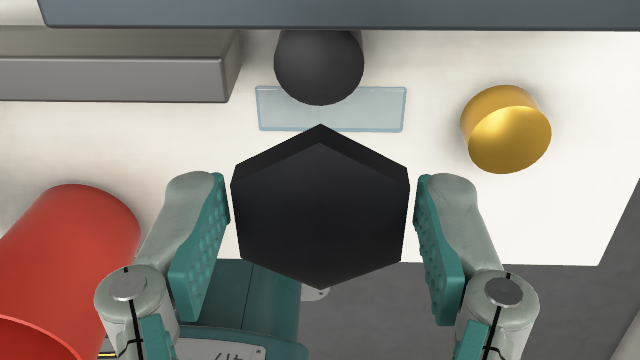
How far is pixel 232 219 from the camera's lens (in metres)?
0.282

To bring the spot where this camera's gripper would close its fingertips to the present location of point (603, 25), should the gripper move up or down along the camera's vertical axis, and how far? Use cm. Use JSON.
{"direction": "up", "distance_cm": 5.1}

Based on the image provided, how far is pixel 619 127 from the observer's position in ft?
0.780

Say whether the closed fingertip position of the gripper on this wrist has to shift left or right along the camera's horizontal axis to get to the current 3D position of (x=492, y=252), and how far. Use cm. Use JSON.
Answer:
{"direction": "right", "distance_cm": 3.5}

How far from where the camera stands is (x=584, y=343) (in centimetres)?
173.4

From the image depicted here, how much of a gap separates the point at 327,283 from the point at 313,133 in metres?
0.043

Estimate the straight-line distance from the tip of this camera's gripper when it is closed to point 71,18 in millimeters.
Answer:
89

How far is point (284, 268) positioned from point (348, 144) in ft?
0.124

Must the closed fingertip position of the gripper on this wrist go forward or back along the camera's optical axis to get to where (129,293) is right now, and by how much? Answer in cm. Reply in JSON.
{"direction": "back", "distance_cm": 3.0}

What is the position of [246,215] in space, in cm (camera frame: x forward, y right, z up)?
(11.8, -1.7, -0.8)

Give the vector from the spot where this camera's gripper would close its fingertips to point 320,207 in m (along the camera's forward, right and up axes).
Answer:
(-0.006, 0.000, 0.003)

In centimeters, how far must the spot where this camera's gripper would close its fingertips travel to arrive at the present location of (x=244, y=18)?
5.9

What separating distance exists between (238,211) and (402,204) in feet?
0.127

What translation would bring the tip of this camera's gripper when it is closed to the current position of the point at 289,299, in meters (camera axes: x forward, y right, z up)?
(0.545, -0.041, -0.151)

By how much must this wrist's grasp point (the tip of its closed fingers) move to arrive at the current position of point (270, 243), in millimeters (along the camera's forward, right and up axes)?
(3, -12, -7)

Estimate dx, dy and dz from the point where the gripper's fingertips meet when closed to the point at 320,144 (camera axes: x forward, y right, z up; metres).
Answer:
(-0.013, 0.000, 0.016)

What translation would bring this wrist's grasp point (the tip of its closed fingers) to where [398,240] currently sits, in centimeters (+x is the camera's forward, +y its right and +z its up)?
(0.3, 1.9, -0.6)

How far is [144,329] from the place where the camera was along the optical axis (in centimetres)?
8.6

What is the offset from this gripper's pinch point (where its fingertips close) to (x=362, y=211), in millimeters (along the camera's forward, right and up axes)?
(-5, 10, 2)

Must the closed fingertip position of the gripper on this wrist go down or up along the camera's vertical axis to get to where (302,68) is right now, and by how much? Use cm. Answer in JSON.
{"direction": "up", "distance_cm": 5.2}
